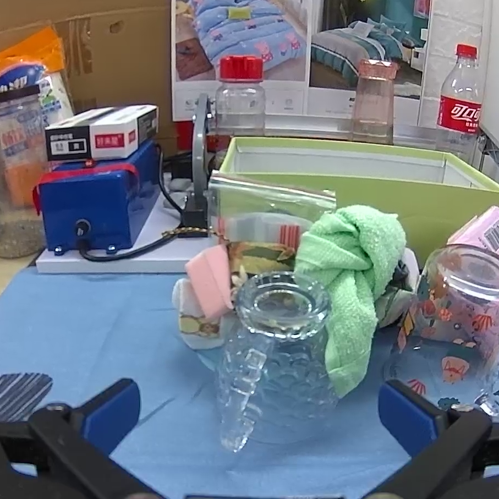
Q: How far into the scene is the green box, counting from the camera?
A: 34.5 cm
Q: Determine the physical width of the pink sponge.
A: 2.5 cm
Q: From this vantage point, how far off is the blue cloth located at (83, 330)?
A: 32.0 cm
